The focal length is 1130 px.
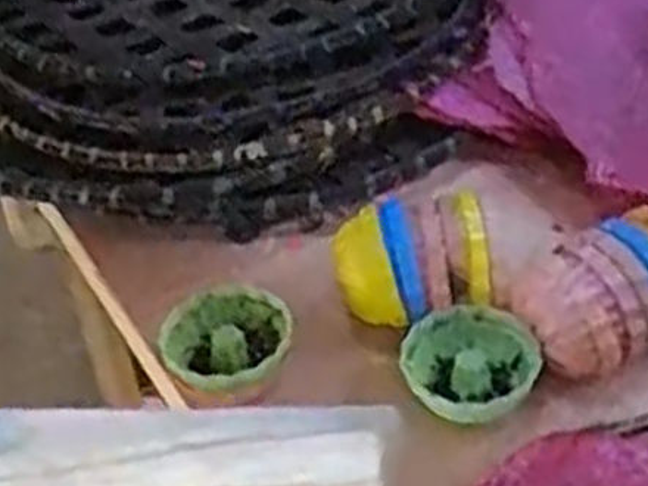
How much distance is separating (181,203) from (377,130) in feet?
0.388

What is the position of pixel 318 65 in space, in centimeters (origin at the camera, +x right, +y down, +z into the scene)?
(-0.3, -10.5, 66.9)

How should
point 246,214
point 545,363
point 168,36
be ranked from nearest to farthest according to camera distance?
point 545,363 < point 246,214 < point 168,36

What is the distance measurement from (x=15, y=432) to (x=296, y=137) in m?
0.399

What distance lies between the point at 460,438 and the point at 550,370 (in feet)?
0.169

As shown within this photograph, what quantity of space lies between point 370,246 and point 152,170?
6.12 inches

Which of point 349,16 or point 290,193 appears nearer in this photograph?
point 290,193

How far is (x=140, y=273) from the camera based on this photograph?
2.011ft

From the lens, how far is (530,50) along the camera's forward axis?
0.684 meters

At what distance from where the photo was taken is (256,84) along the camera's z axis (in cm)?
66.2

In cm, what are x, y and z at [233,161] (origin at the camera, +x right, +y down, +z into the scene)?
(-5.0, -4.5, 62.5)

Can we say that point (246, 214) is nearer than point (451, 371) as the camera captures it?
No

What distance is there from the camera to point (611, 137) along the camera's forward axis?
0.625m

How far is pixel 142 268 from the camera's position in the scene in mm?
615

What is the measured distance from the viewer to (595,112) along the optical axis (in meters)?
0.643

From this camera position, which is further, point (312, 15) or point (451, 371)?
point (312, 15)

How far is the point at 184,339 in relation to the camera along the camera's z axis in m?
0.547

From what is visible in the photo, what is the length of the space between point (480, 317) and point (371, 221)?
69 mm

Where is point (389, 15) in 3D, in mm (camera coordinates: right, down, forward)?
(41, -142, 702)

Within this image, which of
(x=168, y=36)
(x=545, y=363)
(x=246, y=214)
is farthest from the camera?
(x=168, y=36)

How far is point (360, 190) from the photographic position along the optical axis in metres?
0.628

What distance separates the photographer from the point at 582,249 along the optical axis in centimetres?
51.6

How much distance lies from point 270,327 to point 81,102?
0.669 feet
